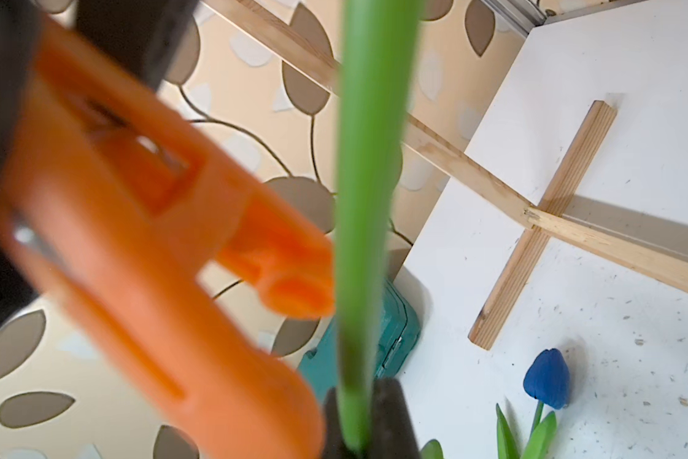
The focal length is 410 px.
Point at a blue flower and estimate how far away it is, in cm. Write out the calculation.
Location: (548, 376)
Edges: (539, 401), (562, 357)
Apparent span = √((562 - 539)² + (401 - 357)²) = 50 px
True span ≈ 3.7 cm
Distance from the camera = focal length · true span / apparent span = 410 · 3.7 / 50 = 30.3 cm
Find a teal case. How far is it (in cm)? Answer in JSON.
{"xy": [397, 323], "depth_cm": 53.1}
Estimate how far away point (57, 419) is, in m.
0.630
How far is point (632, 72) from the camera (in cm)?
43.3
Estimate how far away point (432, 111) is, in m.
0.693
